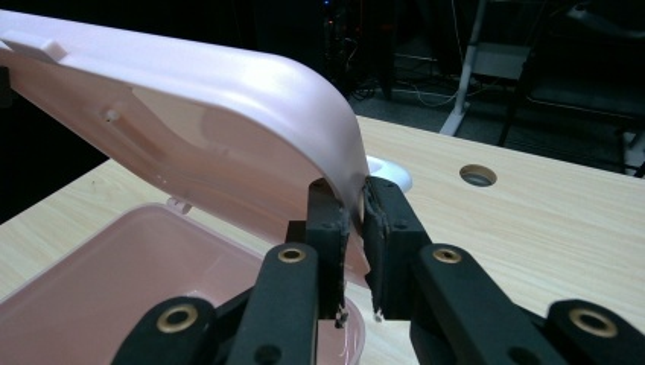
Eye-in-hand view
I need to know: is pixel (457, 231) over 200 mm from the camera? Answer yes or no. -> Yes.
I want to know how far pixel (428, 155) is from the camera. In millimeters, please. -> Around 511 mm.
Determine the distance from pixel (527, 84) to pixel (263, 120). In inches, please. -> That's roughly 51.3 in.
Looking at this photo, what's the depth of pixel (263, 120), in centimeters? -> It's 7.9 cm away.
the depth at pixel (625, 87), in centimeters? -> About 102.9 cm from the camera.
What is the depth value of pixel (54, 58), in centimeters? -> I'd estimate 9.8 cm.
